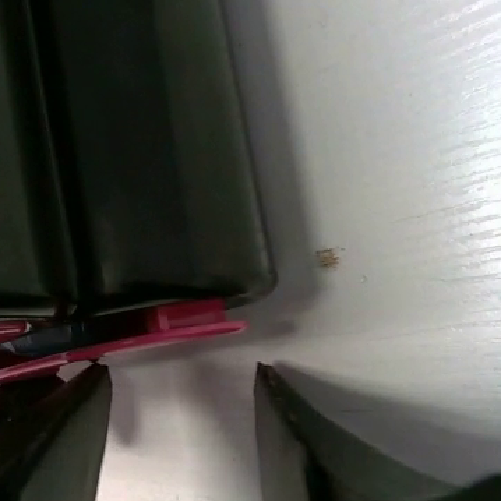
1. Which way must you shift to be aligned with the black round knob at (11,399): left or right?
Left.
